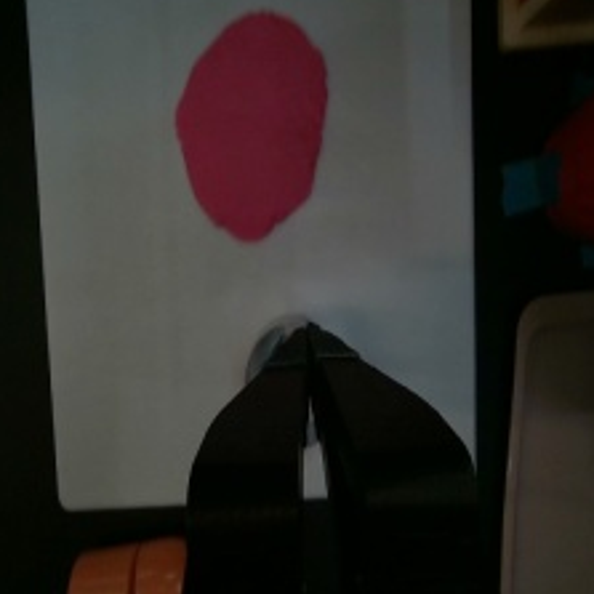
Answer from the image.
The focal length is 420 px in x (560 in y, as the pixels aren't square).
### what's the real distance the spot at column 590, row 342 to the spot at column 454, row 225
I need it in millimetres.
They're about 98 mm apart.

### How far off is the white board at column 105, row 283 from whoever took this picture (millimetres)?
That's 250 mm.

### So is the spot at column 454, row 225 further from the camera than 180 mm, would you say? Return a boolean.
True

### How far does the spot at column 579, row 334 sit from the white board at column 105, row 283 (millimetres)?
Around 288 mm, point to point.

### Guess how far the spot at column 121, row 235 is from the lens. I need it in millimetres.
Approximately 249 mm.

